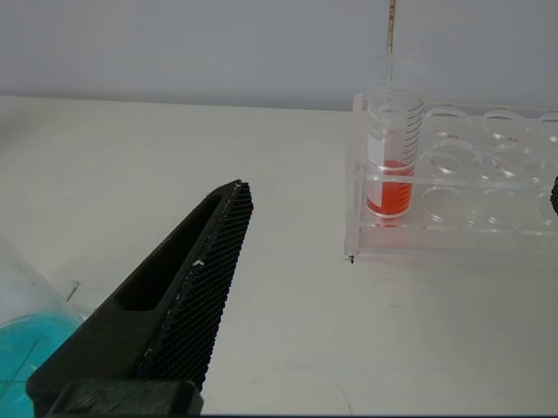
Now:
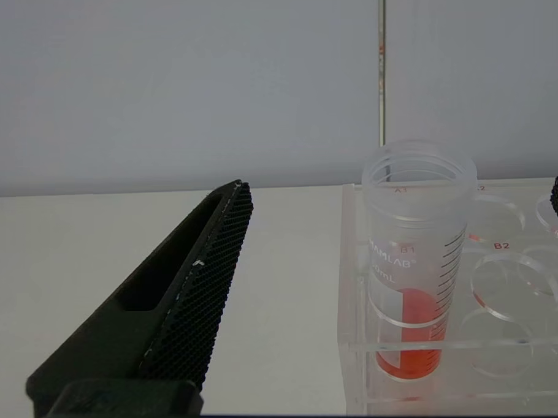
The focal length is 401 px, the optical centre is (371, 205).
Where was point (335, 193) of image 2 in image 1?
[347, 117]
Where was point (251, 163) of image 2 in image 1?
[284, 88]
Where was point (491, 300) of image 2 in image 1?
[452, 190]
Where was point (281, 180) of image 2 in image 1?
[306, 105]
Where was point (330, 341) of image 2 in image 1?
[337, 206]
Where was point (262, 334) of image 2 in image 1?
[291, 198]
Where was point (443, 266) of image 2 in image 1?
[408, 125]
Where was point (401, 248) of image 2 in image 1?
[385, 110]
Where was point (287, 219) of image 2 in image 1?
[310, 131]
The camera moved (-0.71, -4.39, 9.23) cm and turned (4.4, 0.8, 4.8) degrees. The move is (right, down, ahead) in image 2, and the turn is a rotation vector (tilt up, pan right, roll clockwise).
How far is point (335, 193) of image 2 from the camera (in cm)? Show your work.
In image 1: (347, 117)
Lens distortion: small
Corrected for the turn = (347, 117) rotated by (-4.4, -0.8, -4.8) degrees = (336, 151)
Parallax in y = 151 - 193 = -42 px
Pixels from centre = 151 - 205 = -54 px
Depth = (focal length * move down - pixels from centre * move ahead) / parallax = (401 * (-4.39) - (-54) * 9.23) / (-42) = (-1760.39 - (-498.42)) / (-42) = -1261.97 / (-42) = 30.0 cm
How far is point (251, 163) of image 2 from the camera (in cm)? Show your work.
In image 1: (284, 88)
Lens distortion: small
Corrected for the turn = (284, 88) rotated by (-4.4, -0.8, -4.8) degrees = (272, 128)
Parallax in y = 128 - 163 = -35 px
Pixels from centre = 128 - 205 = -77 px
Depth = (focal length * move down - pixels from centre * move ahead) / parallax = (401 * (-4.39) - (-77) * 9.23) / (-35) = (-1760.39 - (-710.71)) / (-35) = -1049.68 / (-35) = 30.0 cm
